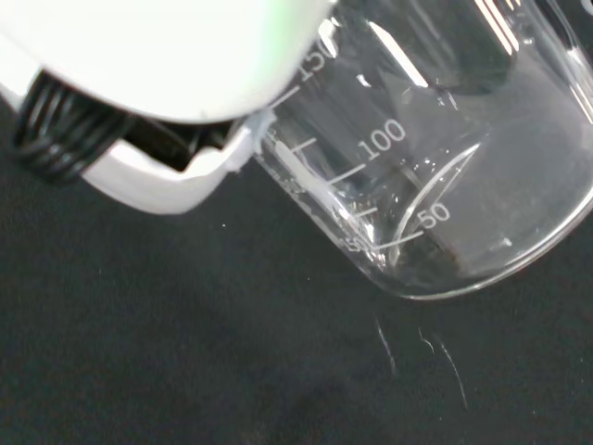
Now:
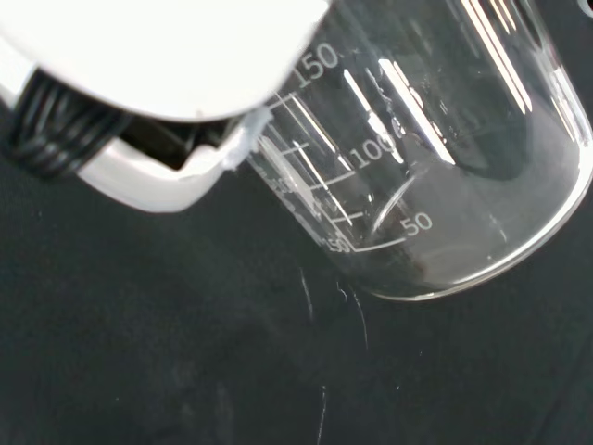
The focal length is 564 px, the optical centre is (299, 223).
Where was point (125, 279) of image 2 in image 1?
[187, 334]
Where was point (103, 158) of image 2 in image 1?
[107, 160]
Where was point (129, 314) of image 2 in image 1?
[192, 372]
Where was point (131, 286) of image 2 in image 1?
[193, 341]
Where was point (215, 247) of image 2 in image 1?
[278, 299]
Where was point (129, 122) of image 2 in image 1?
[132, 124]
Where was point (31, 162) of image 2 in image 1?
[35, 163]
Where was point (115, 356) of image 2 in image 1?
[179, 417]
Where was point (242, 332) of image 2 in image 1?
[314, 391]
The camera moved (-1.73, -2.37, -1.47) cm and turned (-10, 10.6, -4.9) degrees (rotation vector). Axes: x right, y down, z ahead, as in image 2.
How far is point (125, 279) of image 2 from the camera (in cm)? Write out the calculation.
In image 1: (187, 334)
Lens distortion: small
With the camera's turn undone = (187, 334) rotated by (10, -10.6, 4.9) degrees = (71, 223)
Shift in y = 223 - 279 = -56 px
Pixels from centre = 223 - 223 = 0 px
Depth = (focal length · move down - pixels from centre · move ahead) / shift = (564 · (-2.37) - 0 · (-1.47)) / (-56) = (-1336.68 - 0) / (-56) = -1336.68 / (-56) = 23.9 cm
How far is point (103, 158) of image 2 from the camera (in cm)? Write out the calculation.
In image 1: (107, 160)
Lens distortion: small
With the camera's turn undone = (107, 160) rotated by (10, -10.6, 4.9) degrees = (-18, 23)
Shift in y = 23 - 158 = -135 px
Pixels from centre = 23 - 223 = -200 px
Depth = (focal length · move down - pixels from centre · move ahead) / shift = (564 · (-2.37) - (-200) · (-1.47)) / (-135) = (-1336.68 - 294) / (-135) = -1630.68 / (-135) = 12.1 cm
